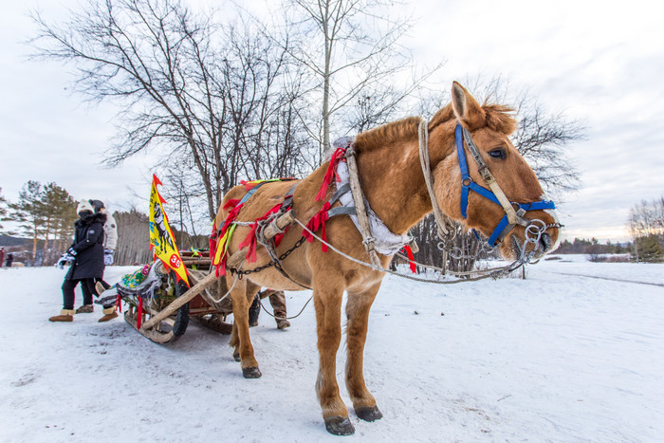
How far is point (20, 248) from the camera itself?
41.9 metres

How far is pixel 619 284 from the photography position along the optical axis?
10.5 metres

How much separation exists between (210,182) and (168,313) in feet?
27.2

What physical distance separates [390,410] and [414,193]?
1757 mm

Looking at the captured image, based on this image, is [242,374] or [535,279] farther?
[535,279]

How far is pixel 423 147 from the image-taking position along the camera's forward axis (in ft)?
6.73

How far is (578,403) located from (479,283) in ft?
25.5

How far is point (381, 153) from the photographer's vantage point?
2359mm

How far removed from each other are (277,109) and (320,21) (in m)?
3.23

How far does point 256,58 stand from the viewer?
11.2 meters

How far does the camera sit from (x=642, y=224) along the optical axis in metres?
47.0

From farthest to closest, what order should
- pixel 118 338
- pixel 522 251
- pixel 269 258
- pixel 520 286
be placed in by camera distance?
1. pixel 520 286
2. pixel 118 338
3. pixel 269 258
4. pixel 522 251

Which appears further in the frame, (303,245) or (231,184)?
(231,184)

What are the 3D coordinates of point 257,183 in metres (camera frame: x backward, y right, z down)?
(-3.95, -0.94, -0.48)

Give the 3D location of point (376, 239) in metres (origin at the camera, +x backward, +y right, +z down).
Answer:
(-2.13, 0.30, 0.12)

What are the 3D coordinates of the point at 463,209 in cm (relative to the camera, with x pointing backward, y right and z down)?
(-186, 78, -7)

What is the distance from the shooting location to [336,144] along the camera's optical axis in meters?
2.60

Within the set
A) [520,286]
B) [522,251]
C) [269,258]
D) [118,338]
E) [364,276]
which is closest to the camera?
[522,251]

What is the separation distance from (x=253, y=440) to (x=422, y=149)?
86.6 inches

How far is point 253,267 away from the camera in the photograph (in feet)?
10.2

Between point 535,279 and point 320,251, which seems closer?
point 320,251

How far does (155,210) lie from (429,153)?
2.94 m

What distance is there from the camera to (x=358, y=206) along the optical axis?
2.21m
